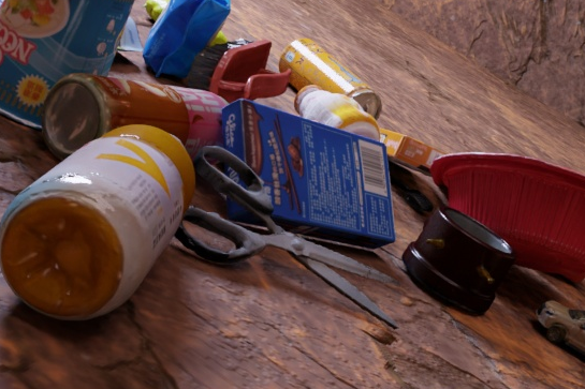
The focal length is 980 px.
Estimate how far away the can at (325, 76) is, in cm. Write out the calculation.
Edges: (285, 47), (376, 119)
Physical size across the view ≈ 13.5 cm
Size in the image = sqrt((376 - 285)^2 + (119 - 47)^2) = 116 px
Distance from the camera = focal length * physical size / size in the image = 980 * 13.5 / 116 = 114.1 cm
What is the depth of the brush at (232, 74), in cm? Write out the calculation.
Edges: (188, 86), (289, 72)
Physical size across the view ≈ 9.8 cm
Size in the image = sqrt((289 - 188)^2 + (86 - 72)^2) = 102 px
Distance from the camera = focal length * physical size / size in the image = 980 * 9.8 / 102 = 94.2 cm
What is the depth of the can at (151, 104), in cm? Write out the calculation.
Edges: (41, 115), (221, 115)
Physical size across the view ≈ 12.2 cm
Size in the image = 221 - 41 = 180 px
Distance from the camera = focal length * physical size / size in the image = 980 * 12.2 / 180 = 66.4 cm
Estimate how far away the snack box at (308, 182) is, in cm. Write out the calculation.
Edges: (223, 146), (391, 199)
Physical size across the view ≈ 13.2 cm
Size in the image = sqrt((391 - 223)^2 + (199 - 146)^2) = 176 px
Distance from the camera = focal length * physical size / size in the image = 980 * 13.2 / 176 = 73.5 cm
